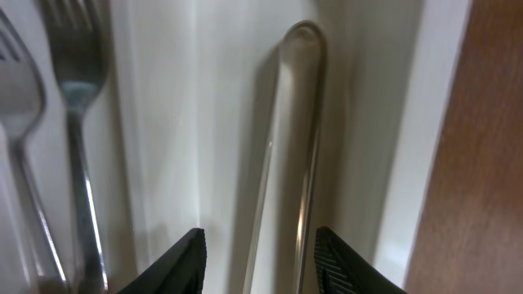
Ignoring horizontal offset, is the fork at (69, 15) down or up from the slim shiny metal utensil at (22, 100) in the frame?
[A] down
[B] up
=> B
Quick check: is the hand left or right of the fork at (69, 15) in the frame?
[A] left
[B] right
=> B
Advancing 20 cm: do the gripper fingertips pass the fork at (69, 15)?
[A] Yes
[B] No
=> A
